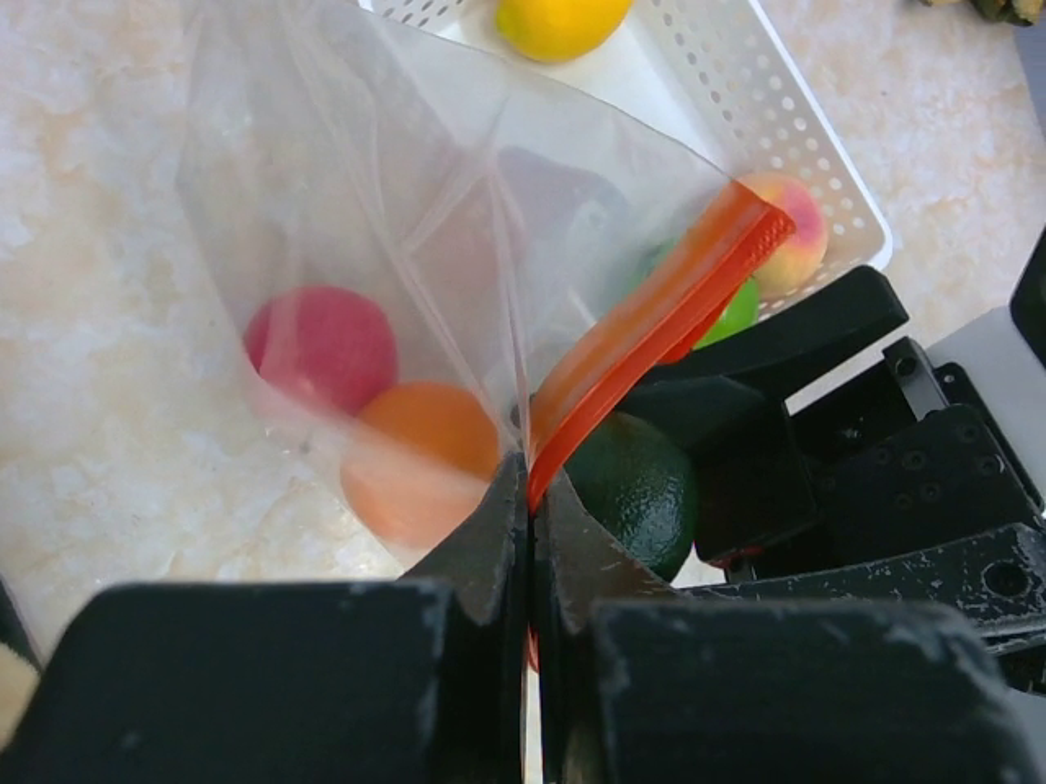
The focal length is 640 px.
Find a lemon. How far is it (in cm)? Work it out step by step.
Pixel: (549, 31)
Edge pixels: (499, 31), (613, 31)
Apparent size = 613 − 499 = 114 px
Physical size ≈ 6.9 cm
Depth = focal length × physical size ÷ apparent size = 640 × 6.9 ÷ 114 = 38.7 cm
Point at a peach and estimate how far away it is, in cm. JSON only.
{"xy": [796, 260], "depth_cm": 39.5}
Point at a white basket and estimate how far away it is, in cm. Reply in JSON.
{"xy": [703, 69], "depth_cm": 41.5}
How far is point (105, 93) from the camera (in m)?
0.337
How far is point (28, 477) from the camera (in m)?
0.324
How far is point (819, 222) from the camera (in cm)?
40.2
